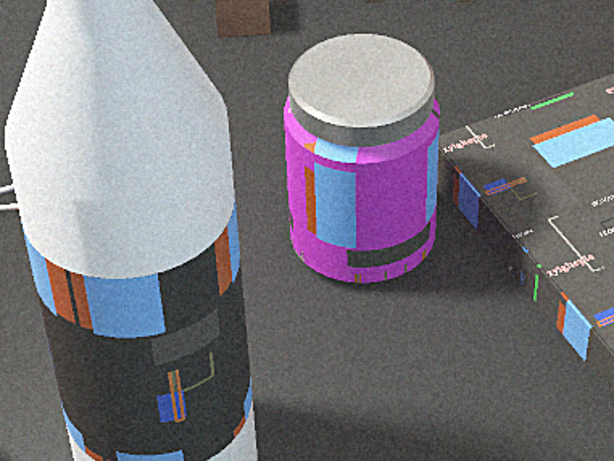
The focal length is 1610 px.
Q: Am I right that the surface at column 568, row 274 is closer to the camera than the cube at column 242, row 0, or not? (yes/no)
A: yes
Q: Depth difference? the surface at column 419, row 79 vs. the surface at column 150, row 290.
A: With the surface at column 150, row 290 set to zero depth, the surface at column 419, row 79 sits at 0.144 m.
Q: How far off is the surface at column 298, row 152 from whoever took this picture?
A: The depth at the surface at column 298, row 152 is 0.704 m.
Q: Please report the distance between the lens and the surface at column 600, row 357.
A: The distance between the lens and the surface at column 600, row 357 is 0.695 m.
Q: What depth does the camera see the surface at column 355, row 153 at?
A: Relative to the camera, the surface at column 355, row 153 sits at a depth of 0.689 m.
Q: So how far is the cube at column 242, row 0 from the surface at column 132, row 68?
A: The estimated distance from the surface at column 132, row 68 to the cube at column 242, row 0 is 0.368 m.
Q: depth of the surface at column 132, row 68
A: The surface at column 132, row 68 lies at roughly 0.508 m from the camera.
